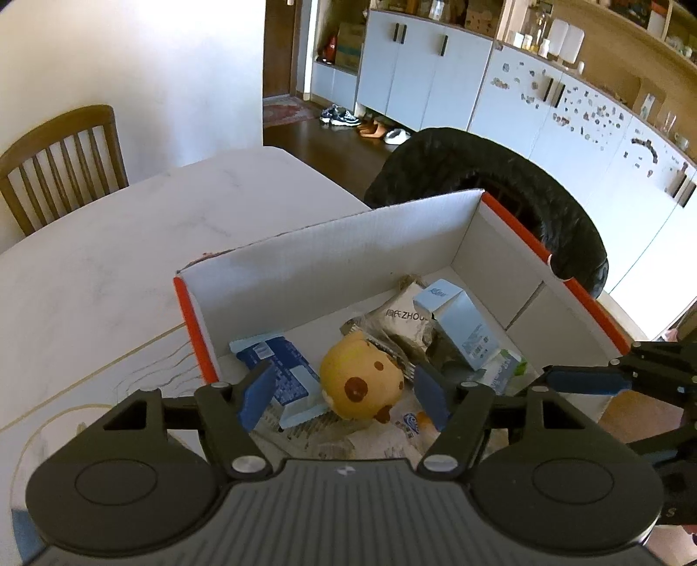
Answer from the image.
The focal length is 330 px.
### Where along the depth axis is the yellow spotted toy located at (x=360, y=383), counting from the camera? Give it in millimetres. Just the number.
171

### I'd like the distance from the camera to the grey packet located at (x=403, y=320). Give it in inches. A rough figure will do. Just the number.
11

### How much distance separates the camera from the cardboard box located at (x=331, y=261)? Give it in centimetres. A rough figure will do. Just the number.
26

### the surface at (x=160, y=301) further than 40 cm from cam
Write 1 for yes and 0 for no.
0

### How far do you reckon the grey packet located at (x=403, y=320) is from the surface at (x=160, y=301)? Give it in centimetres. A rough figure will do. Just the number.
24

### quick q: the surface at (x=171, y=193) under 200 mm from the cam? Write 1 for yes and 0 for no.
0

